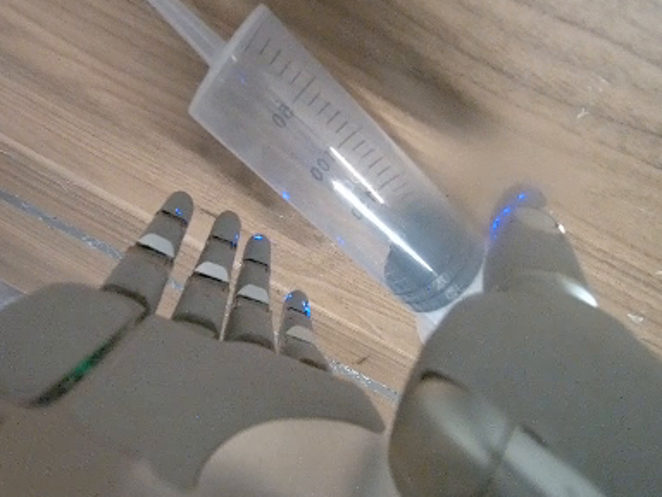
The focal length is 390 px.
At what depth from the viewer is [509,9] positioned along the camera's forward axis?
0.135 m

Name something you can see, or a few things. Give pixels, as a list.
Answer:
- clear barrel (324, 159)

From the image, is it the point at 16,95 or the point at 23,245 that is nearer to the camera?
the point at 16,95

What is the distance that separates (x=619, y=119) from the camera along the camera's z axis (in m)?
0.152

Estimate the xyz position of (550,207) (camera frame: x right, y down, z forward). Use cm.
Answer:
(9.8, -1.7, 18.7)

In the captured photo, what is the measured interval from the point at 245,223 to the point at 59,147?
5.61 inches

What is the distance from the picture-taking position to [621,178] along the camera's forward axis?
168mm

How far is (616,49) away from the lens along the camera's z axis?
137 millimetres

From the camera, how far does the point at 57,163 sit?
26.4cm

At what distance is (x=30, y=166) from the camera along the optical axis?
10.89 inches

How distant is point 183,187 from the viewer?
24.5cm

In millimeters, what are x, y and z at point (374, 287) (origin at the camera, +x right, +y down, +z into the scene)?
(28, 24, 264)

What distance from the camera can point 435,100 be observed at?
0.163 m

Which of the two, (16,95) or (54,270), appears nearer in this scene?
(16,95)

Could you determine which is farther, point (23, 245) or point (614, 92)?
point (23, 245)

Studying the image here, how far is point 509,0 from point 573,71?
33 millimetres

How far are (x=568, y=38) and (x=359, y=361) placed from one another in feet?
0.880

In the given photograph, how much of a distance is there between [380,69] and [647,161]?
10.6 centimetres
